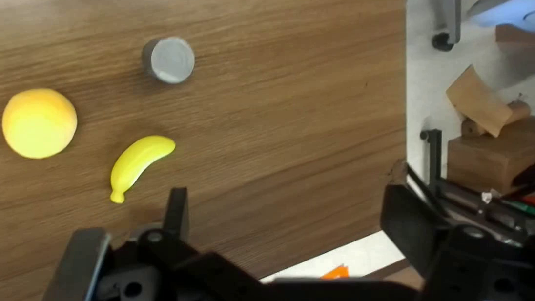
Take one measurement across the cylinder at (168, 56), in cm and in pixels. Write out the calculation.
Physical span ~ 4.2 cm
Edge pixels: (168, 37), (168, 83)
Span in pixels = 83 - 37 = 46 px
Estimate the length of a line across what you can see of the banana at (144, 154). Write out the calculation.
Physical span ~ 8.4 cm
Edge pixels: (111, 188), (163, 136)
Span in pixels = sqrt((163 - 111)**2 + (188 - 136)**2) = 74 px
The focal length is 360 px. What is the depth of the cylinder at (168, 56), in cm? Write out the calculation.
Depth = focal length * physical span / span in pixels = 360 * 4.2 / 46 = 32.9 cm
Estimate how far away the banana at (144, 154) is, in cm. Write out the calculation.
Depth = focal length * physical span / span in pixels = 360 * 8.4 / 74 = 40.9 cm
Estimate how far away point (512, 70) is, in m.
1.555
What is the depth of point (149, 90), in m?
0.403
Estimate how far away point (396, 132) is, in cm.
53.0
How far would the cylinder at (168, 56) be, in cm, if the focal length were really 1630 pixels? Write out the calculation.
Depth = focal length * physical span / span in pixels = 1630 * 4.2 / 46 = 148.8 cm
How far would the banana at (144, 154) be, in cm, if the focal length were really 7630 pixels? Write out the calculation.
Depth = focal length * physical span / span in pixels = 7630 * 8.4 / 74 = 866.1 cm
